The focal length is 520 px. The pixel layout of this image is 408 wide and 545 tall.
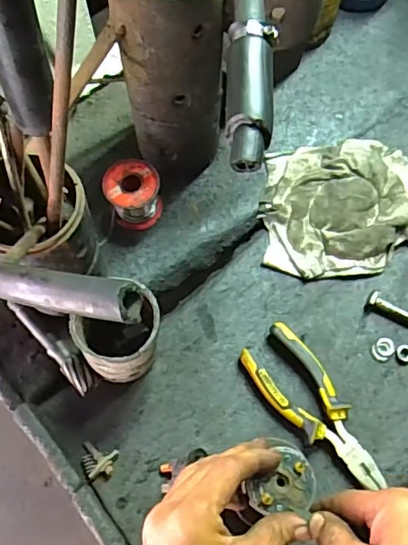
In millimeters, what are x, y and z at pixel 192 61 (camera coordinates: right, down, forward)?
(-9, -170, 413)

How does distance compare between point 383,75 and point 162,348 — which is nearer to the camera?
point 162,348

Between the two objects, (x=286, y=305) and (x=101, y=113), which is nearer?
(x=286, y=305)

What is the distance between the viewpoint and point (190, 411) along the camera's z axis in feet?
1.612

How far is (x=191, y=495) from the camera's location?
0.346 m

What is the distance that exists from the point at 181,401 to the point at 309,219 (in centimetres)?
22.4

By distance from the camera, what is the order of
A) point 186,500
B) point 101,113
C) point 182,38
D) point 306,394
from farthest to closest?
1. point 101,113
2. point 306,394
3. point 182,38
4. point 186,500

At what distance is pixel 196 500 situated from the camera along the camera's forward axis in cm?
34.0

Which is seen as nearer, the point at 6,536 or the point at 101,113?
the point at 101,113

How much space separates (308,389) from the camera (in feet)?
1.638

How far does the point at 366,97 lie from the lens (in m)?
0.611

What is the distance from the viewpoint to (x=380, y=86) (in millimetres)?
617

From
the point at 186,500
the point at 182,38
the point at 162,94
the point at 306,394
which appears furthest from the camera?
the point at 306,394

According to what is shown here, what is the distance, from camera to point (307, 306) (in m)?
0.531

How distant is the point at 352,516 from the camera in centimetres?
35.5

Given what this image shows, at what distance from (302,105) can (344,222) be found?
16.3cm

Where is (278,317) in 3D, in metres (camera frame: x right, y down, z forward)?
(0.075, 0.045, 0.525)

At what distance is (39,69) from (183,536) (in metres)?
0.284

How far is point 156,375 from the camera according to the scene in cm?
49.8

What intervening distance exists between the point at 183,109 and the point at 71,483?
1.118 ft

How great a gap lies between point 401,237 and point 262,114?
0.954 feet

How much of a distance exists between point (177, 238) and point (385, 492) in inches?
12.06

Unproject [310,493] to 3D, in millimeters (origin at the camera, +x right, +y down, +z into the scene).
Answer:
(79, 164, 396)
